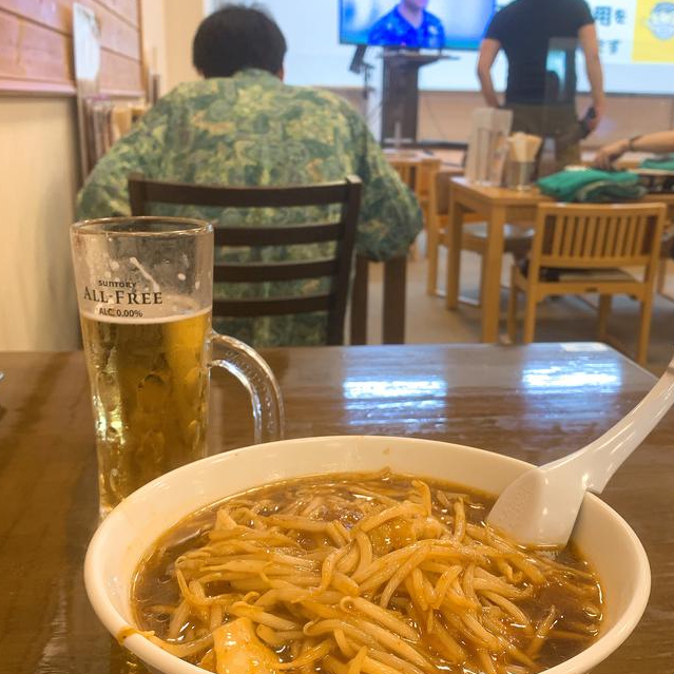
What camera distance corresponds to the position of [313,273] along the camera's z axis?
1769mm

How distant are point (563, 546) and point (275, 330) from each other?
153cm

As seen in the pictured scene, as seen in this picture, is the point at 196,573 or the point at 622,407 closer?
the point at 196,573

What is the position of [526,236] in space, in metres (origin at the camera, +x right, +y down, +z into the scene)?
(0.97, -0.51, 4.05)

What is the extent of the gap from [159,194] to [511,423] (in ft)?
3.35

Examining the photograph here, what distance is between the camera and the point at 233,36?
6.72ft

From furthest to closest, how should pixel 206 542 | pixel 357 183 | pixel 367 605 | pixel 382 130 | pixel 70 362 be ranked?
pixel 382 130 → pixel 357 183 → pixel 70 362 → pixel 206 542 → pixel 367 605

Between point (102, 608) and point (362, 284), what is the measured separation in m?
1.94

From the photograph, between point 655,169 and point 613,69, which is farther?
point 613,69

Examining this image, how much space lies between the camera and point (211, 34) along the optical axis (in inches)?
81.6

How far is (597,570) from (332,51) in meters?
7.53

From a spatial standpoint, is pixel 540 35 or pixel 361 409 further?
pixel 540 35

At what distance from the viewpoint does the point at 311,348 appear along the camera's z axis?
116cm

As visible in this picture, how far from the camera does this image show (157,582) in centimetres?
46

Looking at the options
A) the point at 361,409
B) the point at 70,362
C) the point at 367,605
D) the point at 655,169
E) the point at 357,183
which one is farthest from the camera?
the point at 655,169

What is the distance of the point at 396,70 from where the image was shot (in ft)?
21.6

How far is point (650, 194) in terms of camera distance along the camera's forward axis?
367cm

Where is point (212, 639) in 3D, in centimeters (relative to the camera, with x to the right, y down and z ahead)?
(-6, 15, 39)

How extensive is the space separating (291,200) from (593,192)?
2.12 m

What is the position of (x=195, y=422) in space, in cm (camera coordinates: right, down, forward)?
(-12, 7, 69)

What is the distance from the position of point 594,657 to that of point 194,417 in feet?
1.41

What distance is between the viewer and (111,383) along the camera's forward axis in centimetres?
67

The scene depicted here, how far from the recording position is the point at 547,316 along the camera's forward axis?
4.46 m
